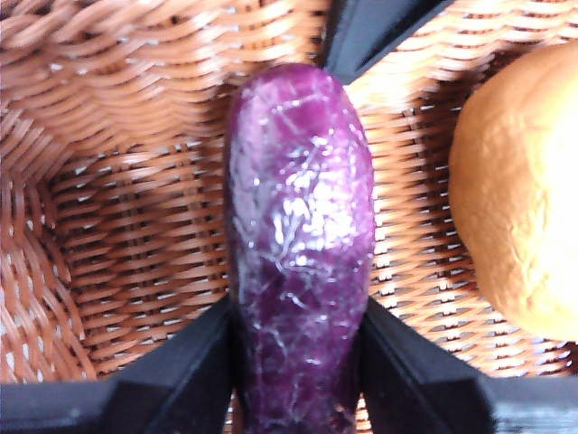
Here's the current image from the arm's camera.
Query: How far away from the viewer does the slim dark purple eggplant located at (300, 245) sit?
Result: 8.3 cm from the camera.
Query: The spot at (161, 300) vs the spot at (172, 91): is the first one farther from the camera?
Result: yes
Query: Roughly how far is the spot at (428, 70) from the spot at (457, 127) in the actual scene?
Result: Close to 2.3 cm.
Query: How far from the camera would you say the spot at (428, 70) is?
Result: That's 14.3 cm.
